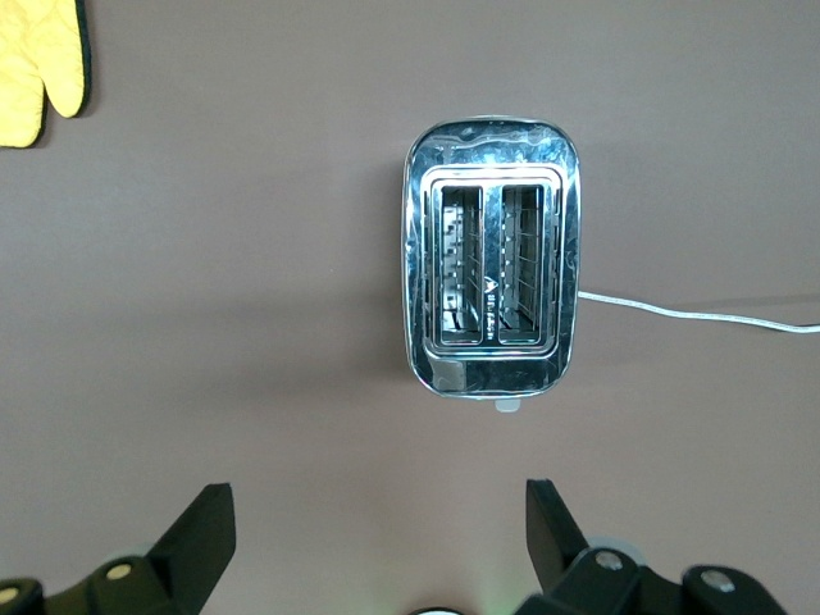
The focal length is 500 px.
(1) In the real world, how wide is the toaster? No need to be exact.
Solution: 16 cm wide.
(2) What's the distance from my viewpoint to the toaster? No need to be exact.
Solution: Maybe 44 cm.
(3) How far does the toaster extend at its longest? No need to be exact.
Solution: It measures roughly 24 cm.
